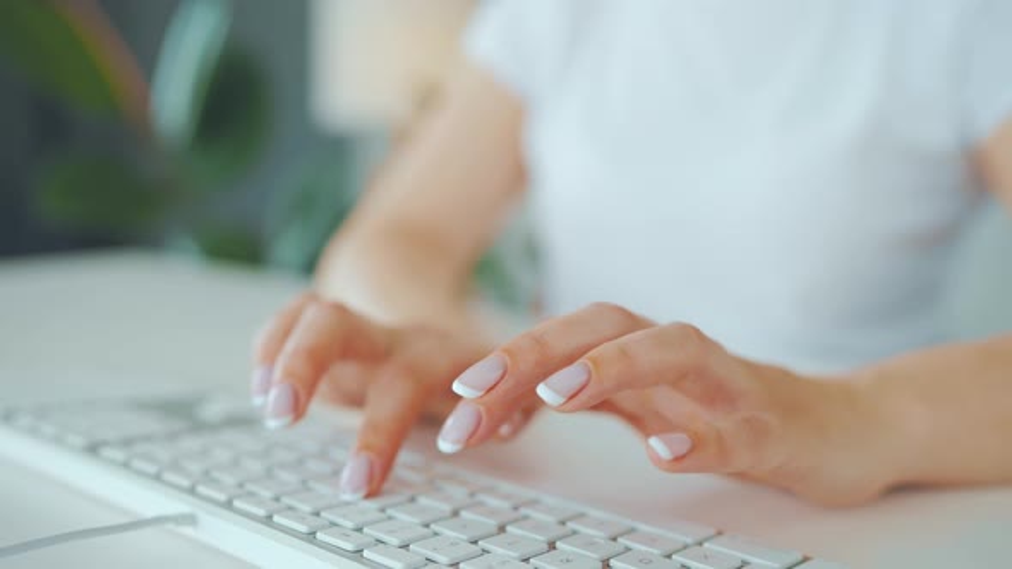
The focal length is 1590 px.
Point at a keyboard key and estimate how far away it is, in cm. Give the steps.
Pixel: (513, 545)
Endpoints: (479, 544), (548, 549)
Size in pixels = √((548 - 479)² + (549 - 544)²) = 69 px
Actual size ≈ 1.6 cm
Distance = focal length × actual size / size in pixels = 1590 × 1.6 / 69 = 36.9 cm
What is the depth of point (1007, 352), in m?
0.48
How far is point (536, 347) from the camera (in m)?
0.40
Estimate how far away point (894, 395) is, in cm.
45.9
